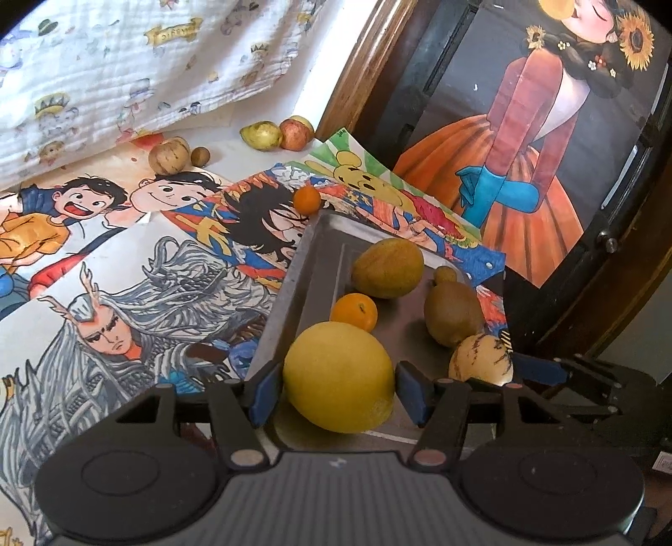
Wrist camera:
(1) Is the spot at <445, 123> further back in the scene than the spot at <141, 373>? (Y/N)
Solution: Y
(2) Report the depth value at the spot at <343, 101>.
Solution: About 56 cm
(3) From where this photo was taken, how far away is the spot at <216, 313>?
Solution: About 19 cm
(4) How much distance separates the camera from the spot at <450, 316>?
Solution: About 24 cm
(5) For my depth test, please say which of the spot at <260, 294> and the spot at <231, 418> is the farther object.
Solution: The spot at <260, 294>
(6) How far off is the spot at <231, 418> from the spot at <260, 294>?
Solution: About 15 cm
